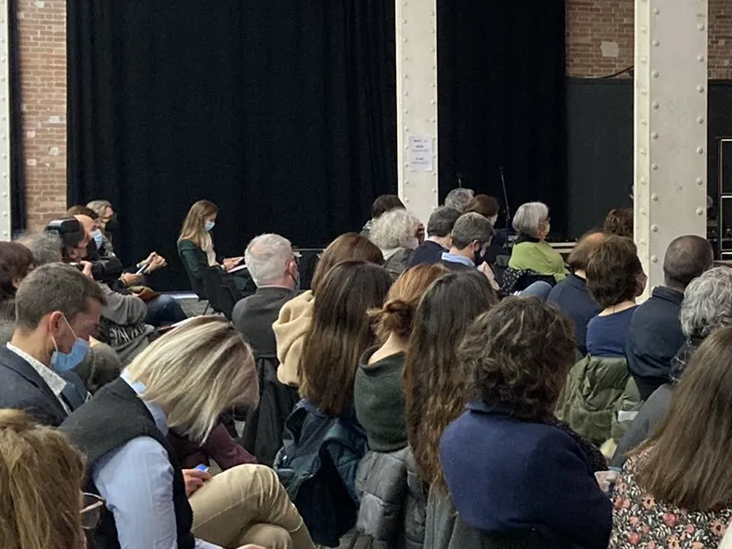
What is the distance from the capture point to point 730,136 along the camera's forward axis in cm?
1380

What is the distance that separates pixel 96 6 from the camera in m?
14.0

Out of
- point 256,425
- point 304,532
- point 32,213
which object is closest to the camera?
point 304,532

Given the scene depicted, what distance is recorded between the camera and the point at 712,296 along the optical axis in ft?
13.0

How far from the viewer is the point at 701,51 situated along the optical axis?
6.00 meters

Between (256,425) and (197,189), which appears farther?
(197,189)

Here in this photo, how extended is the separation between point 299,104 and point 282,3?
1.06m

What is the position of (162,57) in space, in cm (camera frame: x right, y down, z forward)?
(-204, -220, 1426)

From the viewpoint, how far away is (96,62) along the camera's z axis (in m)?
14.0

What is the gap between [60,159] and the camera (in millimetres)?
14102

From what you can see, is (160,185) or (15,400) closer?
(15,400)

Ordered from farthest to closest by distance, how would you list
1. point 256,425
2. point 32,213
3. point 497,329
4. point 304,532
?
point 32,213 > point 256,425 > point 304,532 > point 497,329

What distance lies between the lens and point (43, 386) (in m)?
3.56

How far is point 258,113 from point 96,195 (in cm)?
182

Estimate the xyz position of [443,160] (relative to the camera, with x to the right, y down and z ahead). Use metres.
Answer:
(0.85, -1.23, 14.89)

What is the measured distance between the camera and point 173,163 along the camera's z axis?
14341mm

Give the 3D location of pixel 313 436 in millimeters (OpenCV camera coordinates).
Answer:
(-161, 509, 4417)

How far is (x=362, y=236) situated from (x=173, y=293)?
8775 millimetres

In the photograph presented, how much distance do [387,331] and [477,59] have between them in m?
11.0

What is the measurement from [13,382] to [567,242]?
11628 mm

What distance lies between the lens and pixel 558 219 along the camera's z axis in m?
15.0

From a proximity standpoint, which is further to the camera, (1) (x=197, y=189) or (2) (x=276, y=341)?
(1) (x=197, y=189)

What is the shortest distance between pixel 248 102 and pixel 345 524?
10.5 meters
